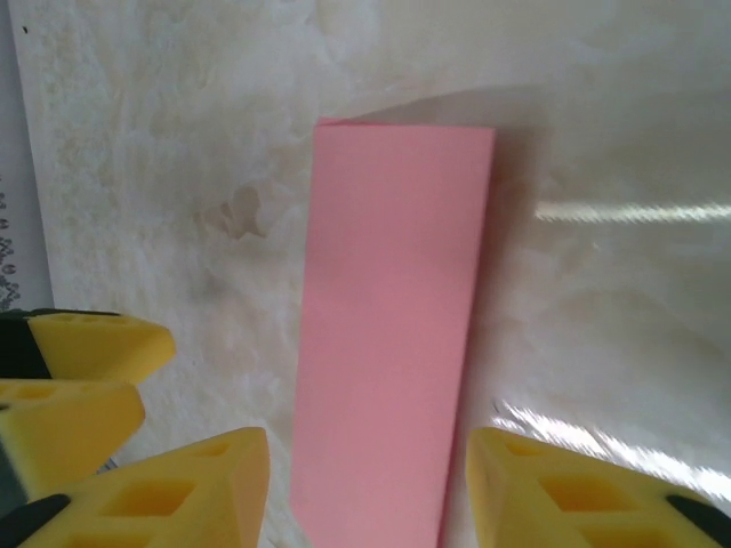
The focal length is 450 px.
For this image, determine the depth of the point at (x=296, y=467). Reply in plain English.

From the viewpoint of this photo, the point at (x=296, y=467) is 0.222 metres away.

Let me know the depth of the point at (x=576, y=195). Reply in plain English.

Measured from the camera, the point at (x=576, y=195) is 0.119 metres away.

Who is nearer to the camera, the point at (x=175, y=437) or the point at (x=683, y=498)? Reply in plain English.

For the point at (x=175, y=437) versus the point at (x=683, y=498), closer to the camera is the point at (x=683, y=498).

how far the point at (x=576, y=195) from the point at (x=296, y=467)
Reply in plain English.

distance from the point at (x=576, y=195) to the point at (x=296, y=467) is roughly 0.180 metres

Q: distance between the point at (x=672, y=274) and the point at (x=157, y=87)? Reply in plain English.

Taking depth into account, the point at (x=672, y=274) and the point at (x=157, y=87) are 0.296 metres apart.

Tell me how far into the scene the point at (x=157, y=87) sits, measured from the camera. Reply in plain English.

The depth of the point at (x=157, y=87) is 0.282 metres.

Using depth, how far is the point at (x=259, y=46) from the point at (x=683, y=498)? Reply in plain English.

Between the point at (x=259, y=46) and the point at (x=683, y=498), the distance is 0.217 metres.

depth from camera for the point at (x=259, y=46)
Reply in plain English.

The point at (x=259, y=46) sits 0.203 metres from the camera.

